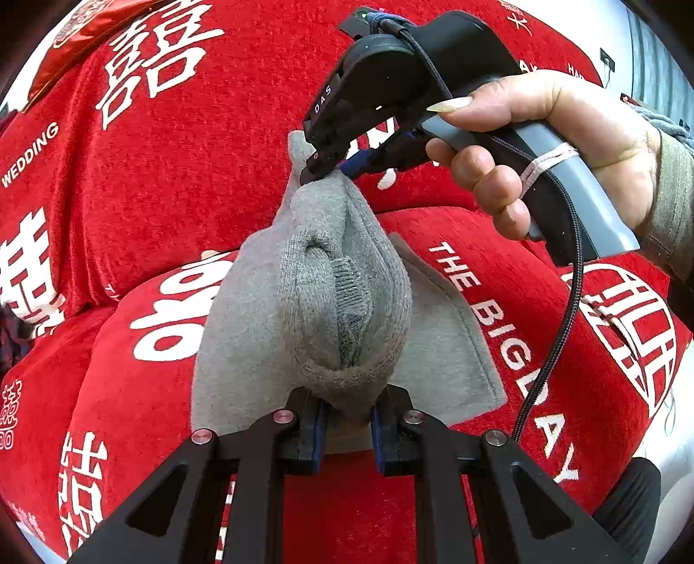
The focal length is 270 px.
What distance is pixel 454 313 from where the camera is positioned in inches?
8.45

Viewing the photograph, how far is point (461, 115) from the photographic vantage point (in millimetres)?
85

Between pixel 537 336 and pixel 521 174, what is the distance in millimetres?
200

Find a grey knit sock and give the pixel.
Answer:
(329, 286)

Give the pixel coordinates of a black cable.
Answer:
(563,330)

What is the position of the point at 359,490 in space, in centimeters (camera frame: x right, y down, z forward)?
(0.7, 13.3, 14.8)

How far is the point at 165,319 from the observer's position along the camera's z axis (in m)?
0.296

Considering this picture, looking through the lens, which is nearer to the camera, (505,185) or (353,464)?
(505,185)

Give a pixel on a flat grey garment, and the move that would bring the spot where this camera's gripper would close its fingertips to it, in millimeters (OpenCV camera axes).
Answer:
(438, 343), offset (71, 3, 72)

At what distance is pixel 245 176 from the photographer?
32.8 cm

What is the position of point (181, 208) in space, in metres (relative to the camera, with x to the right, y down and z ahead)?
(-0.247, -0.130, 0.322)

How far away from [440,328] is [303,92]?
35.4cm

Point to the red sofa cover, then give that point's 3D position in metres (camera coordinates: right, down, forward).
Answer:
[194,181], at (-0.219, -0.162, 0.308)

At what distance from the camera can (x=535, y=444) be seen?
15.1cm

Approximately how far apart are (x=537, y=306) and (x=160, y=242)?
533mm

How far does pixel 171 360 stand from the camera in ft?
0.793

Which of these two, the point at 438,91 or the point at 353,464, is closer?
the point at 438,91

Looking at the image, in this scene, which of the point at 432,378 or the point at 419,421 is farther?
the point at 432,378

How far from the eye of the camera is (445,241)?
35.8cm

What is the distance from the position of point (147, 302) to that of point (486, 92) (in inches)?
18.42

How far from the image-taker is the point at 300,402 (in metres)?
0.088
